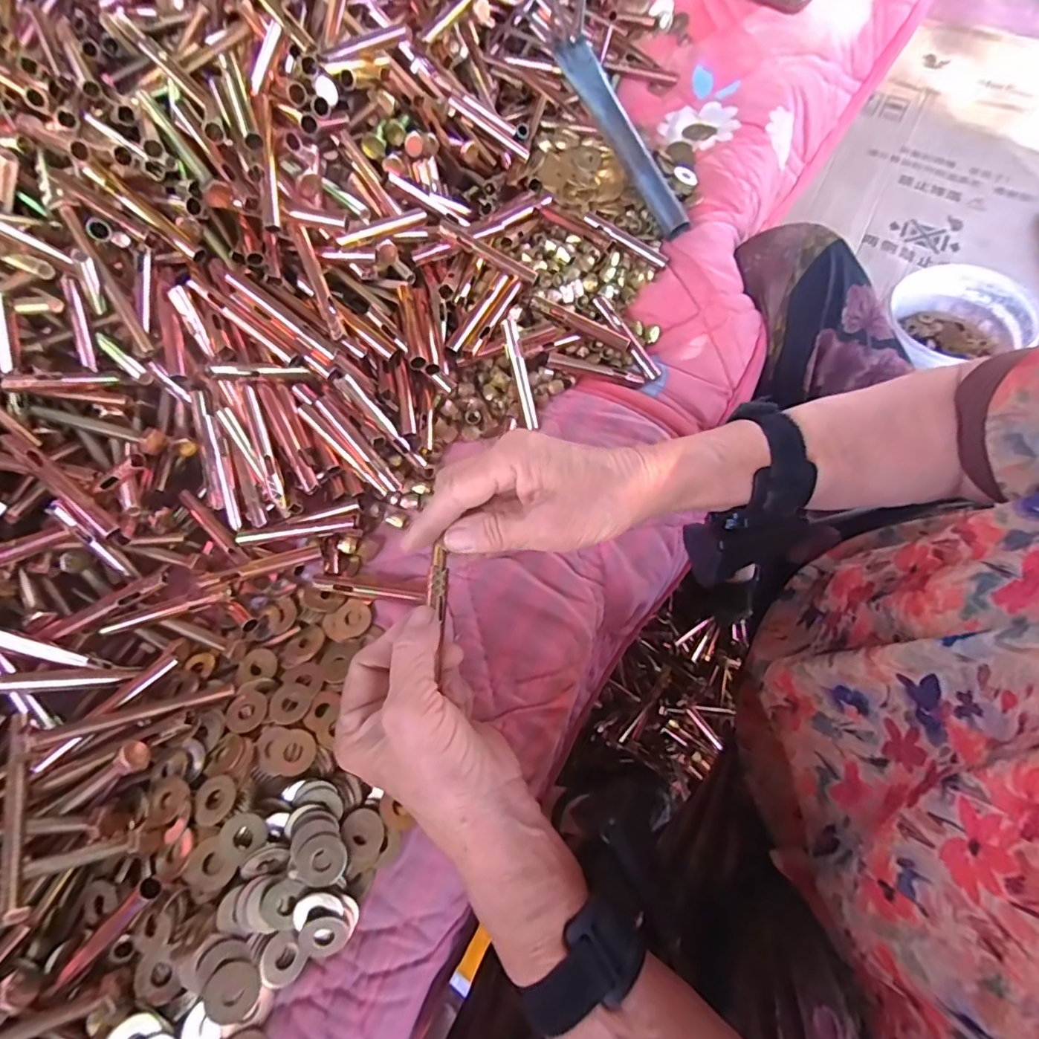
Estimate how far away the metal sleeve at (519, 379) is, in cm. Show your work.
Edges: (507, 317), (531, 430)
True size: about 8.8 cm
Size in pixels = sqrt((531 - 507)^2 + (430 - 317)^2) = 116 px
Focal length: about 530 px
Depth = focal length * true size / size in pixels = 530 * 8.8 / 116 = 40.2 cm
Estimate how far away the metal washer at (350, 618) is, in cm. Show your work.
Edges: (327, 637), (369, 607)
True size: about 3.5 cm
Size in pixels = sqrt((369 - 327)^2 + (637 - 607)^2) = 52 px
Depth = focal length * true size / size in pixels = 530 * 3.5 / 52 = 35.7 cm
